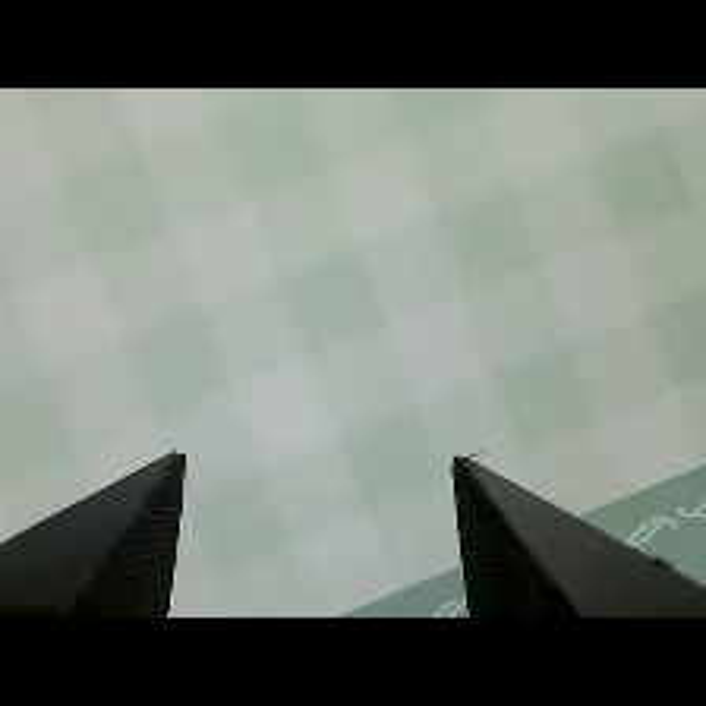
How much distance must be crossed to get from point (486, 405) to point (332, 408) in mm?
73

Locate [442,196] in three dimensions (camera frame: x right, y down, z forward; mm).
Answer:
(53, -79, 355)

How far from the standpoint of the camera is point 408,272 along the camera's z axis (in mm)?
354

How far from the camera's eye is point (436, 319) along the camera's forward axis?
0.355m

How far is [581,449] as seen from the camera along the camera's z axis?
0.359 meters

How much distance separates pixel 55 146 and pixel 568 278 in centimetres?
24.6

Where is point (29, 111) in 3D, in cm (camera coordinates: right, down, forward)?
(-13.6, -11.6, 34.4)

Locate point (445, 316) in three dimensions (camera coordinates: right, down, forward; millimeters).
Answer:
(55, -23, 355)

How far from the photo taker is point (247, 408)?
1.149 ft

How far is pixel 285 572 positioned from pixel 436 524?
0.074 m

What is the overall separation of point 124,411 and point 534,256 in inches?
8.03

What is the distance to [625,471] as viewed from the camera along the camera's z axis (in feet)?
1.181

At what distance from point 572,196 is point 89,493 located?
0.264 m

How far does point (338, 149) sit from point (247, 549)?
191mm

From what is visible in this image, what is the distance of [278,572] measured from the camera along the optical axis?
351mm

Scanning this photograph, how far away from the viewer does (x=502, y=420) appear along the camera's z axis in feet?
1.169

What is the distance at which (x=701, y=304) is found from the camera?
36.1 centimetres

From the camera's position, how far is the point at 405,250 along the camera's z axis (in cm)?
35.4
